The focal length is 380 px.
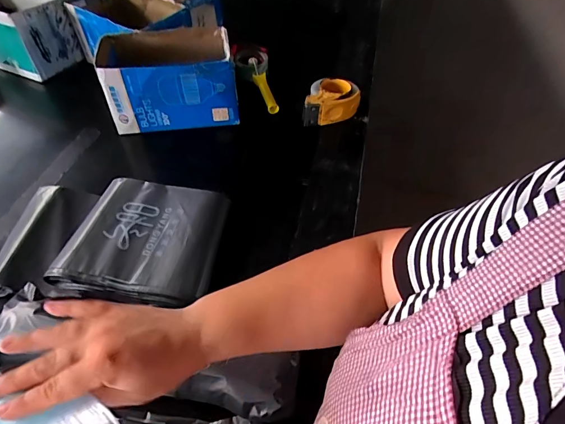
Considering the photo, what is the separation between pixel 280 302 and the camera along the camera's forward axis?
0.369 m

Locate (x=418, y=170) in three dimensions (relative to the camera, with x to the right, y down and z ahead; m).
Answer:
(0.685, -0.207, 1.860)

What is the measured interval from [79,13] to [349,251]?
902 mm

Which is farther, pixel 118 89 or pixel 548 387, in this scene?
pixel 118 89

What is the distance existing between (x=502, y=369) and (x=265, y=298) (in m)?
0.218

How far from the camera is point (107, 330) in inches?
13.08

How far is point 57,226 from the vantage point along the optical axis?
674mm

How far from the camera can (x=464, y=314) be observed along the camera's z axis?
235mm

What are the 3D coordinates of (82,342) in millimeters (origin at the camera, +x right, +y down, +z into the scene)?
(-168, 110, 329)

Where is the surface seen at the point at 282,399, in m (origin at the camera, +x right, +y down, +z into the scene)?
(0.001, 0.223, 0.450)

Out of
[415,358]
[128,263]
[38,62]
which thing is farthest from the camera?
[38,62]

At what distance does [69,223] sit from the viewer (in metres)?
0.682

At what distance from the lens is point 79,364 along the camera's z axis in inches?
12.35

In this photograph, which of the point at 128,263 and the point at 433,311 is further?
the point at 128,263

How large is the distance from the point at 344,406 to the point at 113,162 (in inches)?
28.08

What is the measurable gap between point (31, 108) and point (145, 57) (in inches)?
16.37

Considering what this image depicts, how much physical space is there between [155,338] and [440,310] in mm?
235

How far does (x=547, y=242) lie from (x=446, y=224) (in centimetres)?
11.8

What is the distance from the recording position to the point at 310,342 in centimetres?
38.6

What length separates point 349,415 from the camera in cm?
27.1

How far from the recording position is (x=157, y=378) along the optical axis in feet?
1.071

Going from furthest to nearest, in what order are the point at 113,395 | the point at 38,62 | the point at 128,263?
the point at 38,62, the point at 128,263, the point at 113,395
